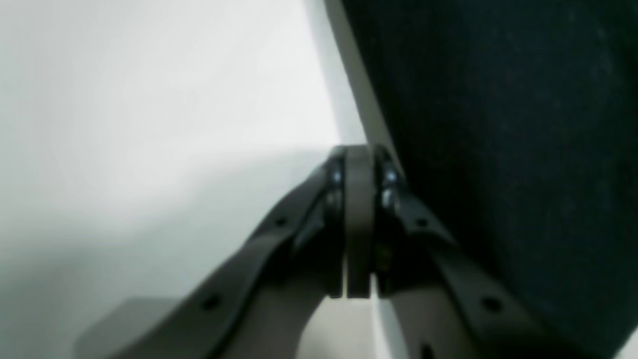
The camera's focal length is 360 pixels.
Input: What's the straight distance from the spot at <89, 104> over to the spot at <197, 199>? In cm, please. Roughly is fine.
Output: I'd say 5 cm.
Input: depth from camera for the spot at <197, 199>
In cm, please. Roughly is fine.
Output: I'd say 12 cm.
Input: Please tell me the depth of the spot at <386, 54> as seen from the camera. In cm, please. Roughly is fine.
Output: I'd say 13 cm.
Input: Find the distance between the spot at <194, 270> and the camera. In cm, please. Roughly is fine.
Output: 12 cm or so.
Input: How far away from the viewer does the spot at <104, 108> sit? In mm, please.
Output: It's about 120 mm away.
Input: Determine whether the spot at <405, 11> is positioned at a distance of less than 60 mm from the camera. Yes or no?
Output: no
